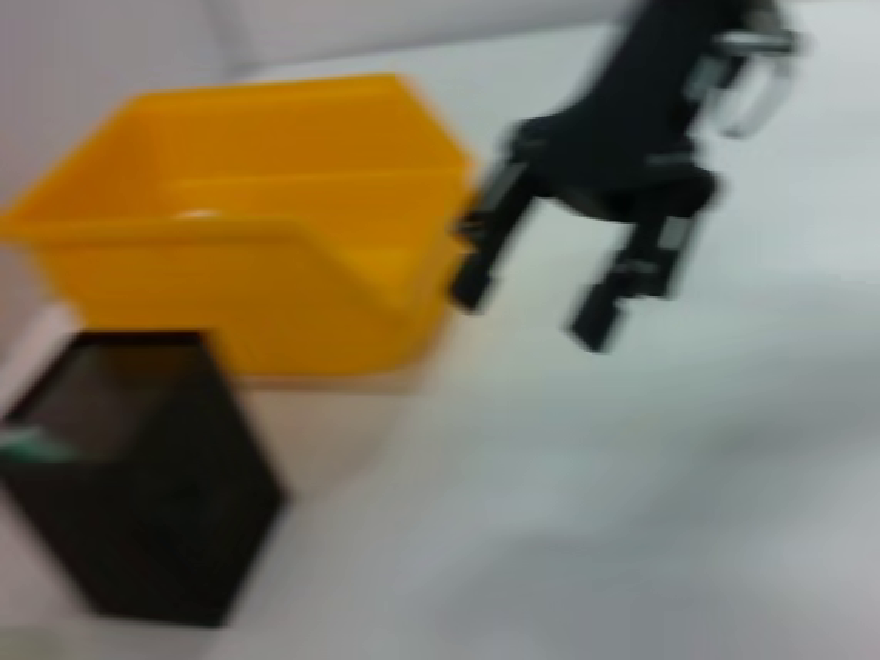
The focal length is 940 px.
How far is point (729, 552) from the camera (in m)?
0.381
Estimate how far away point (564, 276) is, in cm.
54.5
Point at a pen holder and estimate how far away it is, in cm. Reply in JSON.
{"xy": [141, 492], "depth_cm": 36.0}
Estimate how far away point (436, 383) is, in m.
0.501
